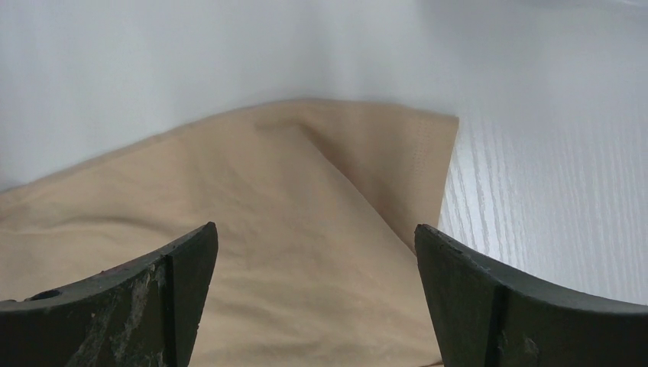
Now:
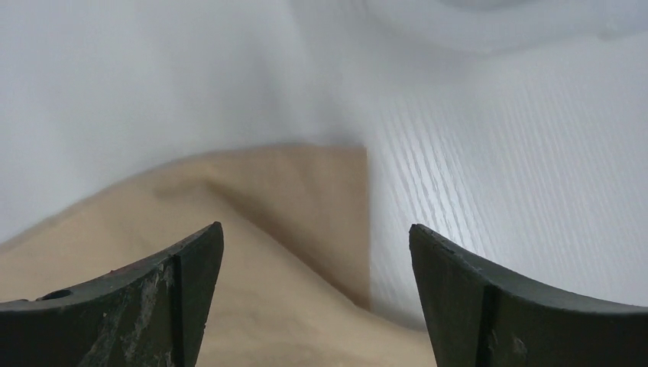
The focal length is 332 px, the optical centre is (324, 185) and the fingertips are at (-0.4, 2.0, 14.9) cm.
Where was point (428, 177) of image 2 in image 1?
[509, 156]
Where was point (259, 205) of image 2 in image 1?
[345, 152]
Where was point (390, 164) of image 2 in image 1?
[477, 136]
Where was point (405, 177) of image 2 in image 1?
[488, 152]
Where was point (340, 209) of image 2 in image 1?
[420, 171]
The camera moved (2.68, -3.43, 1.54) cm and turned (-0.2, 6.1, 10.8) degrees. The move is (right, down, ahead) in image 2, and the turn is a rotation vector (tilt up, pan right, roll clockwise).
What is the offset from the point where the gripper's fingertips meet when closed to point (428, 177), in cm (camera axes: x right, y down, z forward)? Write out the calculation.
In image 1: (509, 156)
Lens distortion: small
With the camera's turn undone = (509, 156) rotated by (0.2, -6.1, -10.8) degrees = (457, 127)
Parallax in y = 127 - 177 = -50 px
Pixels from centre = 127 - 185 = -58 px
Depth = (focal length · move down - pixels from centre · move ahead) / parallax = (332 · (-3.43) - (-58) · 1.54) / (-50) = (-1138.76 - (-89.32)) / (-50) = -1049.44 / (-50) = 21.0 cm
Right of the camera = (x - centre x) · depth / focal length = (428 - 324) · 21.0 / 332 = 6.6 cm
Down from the camera = (y - centre y) · depth / focal length = (177 - 185) · 21.0 / 332 = -0.5 cm
Offset = (right, down, depth) - fingertips = (6.6, -0.5, 21.0) - (-0.4, 2.0, 14.9) = (7.0, -2.5, 6.1) cm
Would the fingertips close on that exact spot? no
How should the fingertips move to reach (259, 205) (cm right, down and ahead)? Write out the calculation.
In image 1: (345, 152)
Lens distortion: small
With the camera's turn undone = (345, 152) rotated by (0.2, -6.1, -10.8) degrees = (303, 151)
Parallax in y = 151 - 205 = -54 px
Pixels from centre = 151 - 185 = -34 px
Depth = (focal length · move down - pixels from centre · move ahead) / parallax = (332 · (-3.43) - (-34) · 1.54) / (-54) = (-1138.76 - (-52.36)) / (-54) = -1086.4 / (-54) = 20.1 cm
Right of the camera = (x - centre x) · depth / focal length = (259 - 324) · 20.1 / 332 = -3.9 cm
Down from the camera = (y - centre y) · depth / focal length = (205 - 185) · 20.1 / 332 = 1.2 cm
Offset = (right, down, depth) - fingertips = (-3.9, 1.2, 20.1) - (-0.4, 2.0, 14.9) = (-3.5, -0.8, 5.2) cm
Would the fingertips close on that exact spot? no
